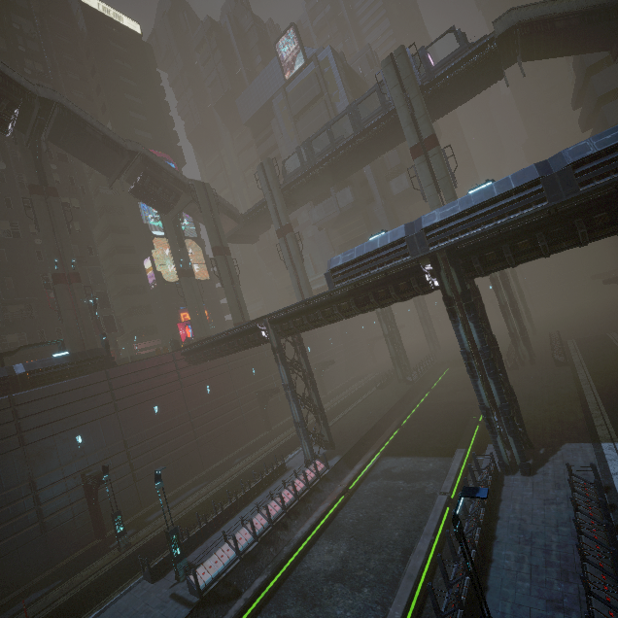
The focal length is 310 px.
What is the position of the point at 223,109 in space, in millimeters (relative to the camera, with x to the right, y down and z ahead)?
(-19777, -45910, 71503)

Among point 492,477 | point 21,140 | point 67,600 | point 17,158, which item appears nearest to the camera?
point 492,477

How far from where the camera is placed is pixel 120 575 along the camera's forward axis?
694 inches

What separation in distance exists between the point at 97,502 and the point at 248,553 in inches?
577

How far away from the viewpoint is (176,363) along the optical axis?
31187 millimetres

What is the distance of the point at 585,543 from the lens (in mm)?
10250

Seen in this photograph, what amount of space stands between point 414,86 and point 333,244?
80.3 ft

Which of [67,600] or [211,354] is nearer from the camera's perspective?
[67,600]

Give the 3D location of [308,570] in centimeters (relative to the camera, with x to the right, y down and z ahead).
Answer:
(-2, 1281, 1521)

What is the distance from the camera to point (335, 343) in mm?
53625

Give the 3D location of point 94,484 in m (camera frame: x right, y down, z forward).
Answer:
(-14.87, 12.17, 21.58)

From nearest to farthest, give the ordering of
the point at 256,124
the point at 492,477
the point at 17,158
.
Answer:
1. the point at 492,477
2. the point at 17,158
3. the point at 256,124

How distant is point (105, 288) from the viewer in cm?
3712

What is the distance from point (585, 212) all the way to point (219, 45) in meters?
85.8

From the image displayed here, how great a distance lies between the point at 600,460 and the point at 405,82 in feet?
94.6

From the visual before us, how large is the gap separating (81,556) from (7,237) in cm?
3146

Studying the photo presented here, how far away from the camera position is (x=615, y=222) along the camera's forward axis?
12345 millimetres

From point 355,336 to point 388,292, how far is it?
41.8 m

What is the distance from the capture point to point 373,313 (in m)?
67.3

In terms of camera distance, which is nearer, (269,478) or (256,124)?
(269,478)

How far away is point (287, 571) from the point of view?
50.3 ft

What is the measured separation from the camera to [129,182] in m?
35.6

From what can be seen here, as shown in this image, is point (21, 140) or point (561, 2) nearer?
point (561, 2)
